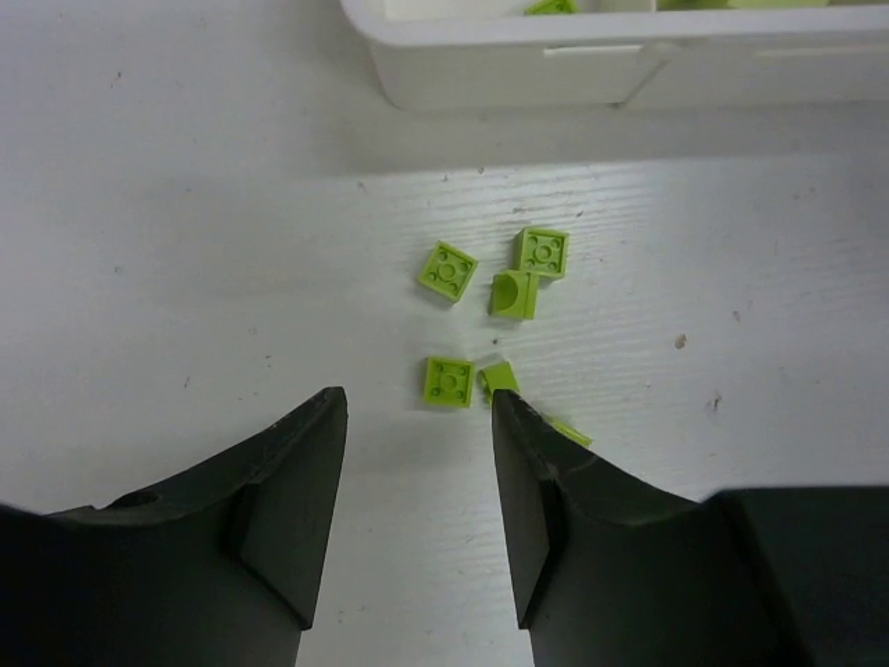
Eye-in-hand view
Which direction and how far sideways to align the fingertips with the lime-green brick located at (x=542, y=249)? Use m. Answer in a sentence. Taken left-right from the claw, the lime-green brick located at (x=542, y=249) is located 0.039 m right.
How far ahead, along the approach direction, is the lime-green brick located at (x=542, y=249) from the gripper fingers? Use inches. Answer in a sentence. The fingertips would come level with the lime-green brick located at (x=542, y=249) after a forward move of 2.5 in.
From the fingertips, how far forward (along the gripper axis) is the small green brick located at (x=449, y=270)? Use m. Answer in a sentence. Looking down the gripper's axis, the fingertips are behind the small green brick located at (x=449, y=270) by 0.055 m.
